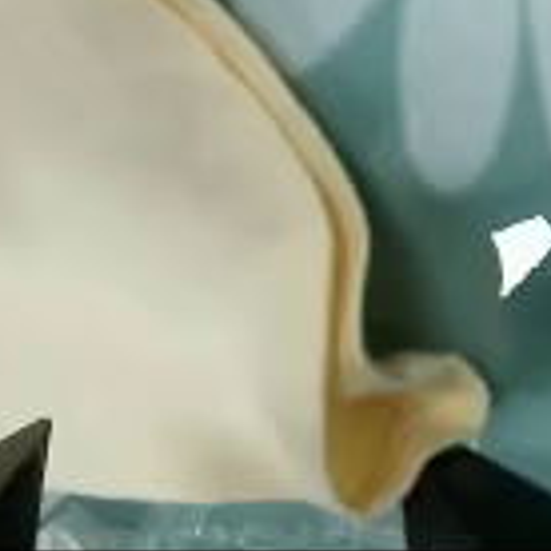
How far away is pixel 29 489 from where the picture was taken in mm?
175

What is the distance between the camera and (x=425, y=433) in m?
0.180

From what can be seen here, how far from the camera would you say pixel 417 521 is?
7.32 inches

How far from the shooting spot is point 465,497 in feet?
0.527

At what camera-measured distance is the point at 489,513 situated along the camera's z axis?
15.2 cm

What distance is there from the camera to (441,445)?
0.177 meters
